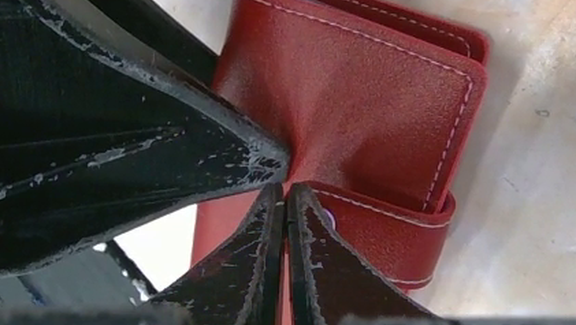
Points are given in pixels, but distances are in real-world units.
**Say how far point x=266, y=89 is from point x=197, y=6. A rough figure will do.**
Approx. 6 cm

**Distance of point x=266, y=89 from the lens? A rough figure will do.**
Approx. 16 cm

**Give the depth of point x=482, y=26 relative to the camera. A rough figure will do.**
Approx. 14 cm

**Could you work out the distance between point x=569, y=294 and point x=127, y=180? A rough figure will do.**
Approx. 11 cm

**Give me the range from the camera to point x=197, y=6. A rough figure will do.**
Approx. 20 cm

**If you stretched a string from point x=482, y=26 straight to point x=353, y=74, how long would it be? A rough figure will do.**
Approx. 3 cm

